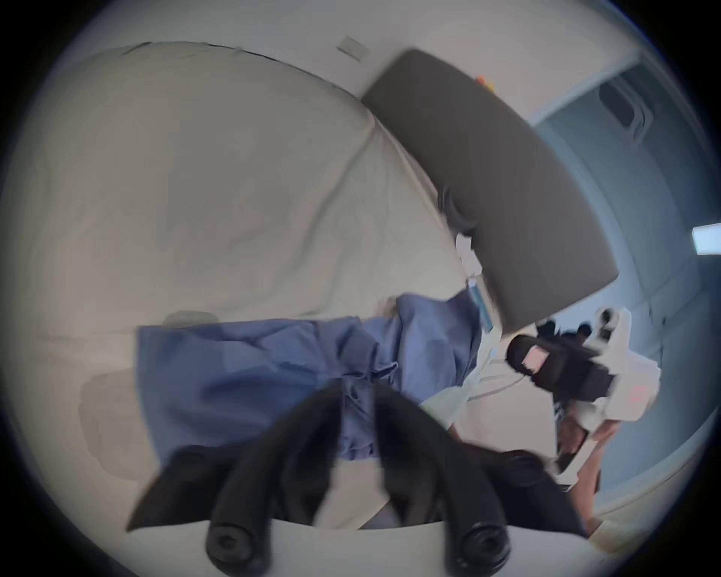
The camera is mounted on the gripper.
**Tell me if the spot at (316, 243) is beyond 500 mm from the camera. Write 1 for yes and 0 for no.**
0

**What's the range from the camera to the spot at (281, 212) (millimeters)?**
~260 mm

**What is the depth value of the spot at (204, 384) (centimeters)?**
~12 cm

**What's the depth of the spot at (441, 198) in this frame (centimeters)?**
~68 cm

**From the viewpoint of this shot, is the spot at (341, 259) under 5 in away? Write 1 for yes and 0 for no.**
0

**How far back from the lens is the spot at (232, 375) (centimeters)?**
~14 cm

